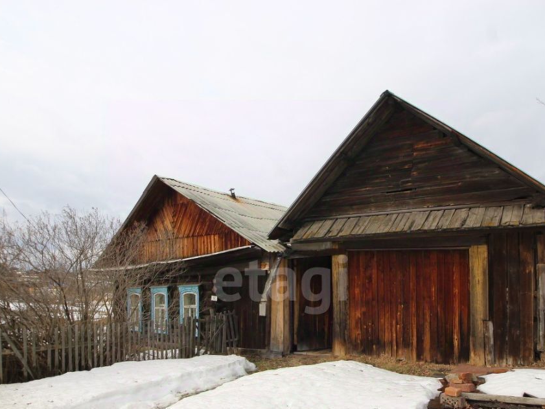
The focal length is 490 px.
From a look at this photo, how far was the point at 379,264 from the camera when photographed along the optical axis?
435 inches

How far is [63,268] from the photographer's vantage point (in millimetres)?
10077

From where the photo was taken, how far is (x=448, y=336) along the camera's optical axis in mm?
9800

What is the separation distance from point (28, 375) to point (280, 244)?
673cm

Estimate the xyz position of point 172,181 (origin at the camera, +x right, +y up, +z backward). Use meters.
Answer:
(-3.28, 0.75, -16.27)

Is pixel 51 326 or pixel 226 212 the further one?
pixel 226 212

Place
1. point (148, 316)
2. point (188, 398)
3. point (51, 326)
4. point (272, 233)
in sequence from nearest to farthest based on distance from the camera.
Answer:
1. point (188, 398)
2. point (51, 326)
3. point (272, 233)
4. point (148, 316)

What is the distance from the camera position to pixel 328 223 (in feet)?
38.5

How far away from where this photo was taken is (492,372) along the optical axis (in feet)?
25.0

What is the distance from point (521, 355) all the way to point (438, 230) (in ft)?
8.60

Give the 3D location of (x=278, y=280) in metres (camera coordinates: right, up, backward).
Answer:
(0.16, -2.01, -13.07)

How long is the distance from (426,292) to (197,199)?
7.68 m

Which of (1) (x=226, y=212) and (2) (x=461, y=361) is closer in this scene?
(2) (x=461, y=361)

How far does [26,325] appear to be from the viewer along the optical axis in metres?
9.05

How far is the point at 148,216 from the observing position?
17.4 m

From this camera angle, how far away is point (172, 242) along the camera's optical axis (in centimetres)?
1624

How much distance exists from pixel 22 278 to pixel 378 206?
747 centimetres

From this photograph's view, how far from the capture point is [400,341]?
34.4ft

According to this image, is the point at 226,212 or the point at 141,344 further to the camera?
the point at 226,212

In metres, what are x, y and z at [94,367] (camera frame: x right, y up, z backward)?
(-3.47, -3.19, -9.66)

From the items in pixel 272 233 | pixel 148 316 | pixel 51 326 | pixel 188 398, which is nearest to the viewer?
pixel 188 398

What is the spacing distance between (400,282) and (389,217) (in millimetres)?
1441

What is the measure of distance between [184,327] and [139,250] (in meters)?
2.95
